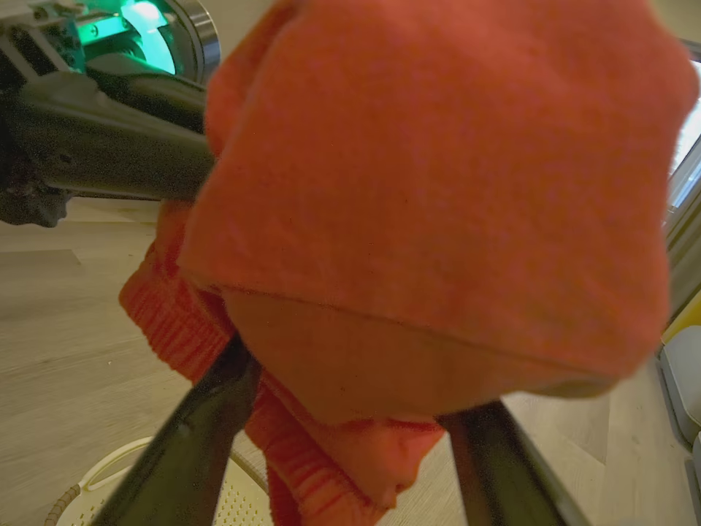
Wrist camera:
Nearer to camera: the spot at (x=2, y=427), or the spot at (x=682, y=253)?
Going with the spot at (x=2, y=427).
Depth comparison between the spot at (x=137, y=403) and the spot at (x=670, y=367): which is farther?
I'd go with the spot at (x=670, y=367).
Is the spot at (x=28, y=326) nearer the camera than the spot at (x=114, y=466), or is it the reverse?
The spot at (x=114, y=466), it seems.
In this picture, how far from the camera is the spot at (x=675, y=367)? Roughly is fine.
Close to 181 cm.
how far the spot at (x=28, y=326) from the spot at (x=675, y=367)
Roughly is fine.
That's roughly 256 cm.
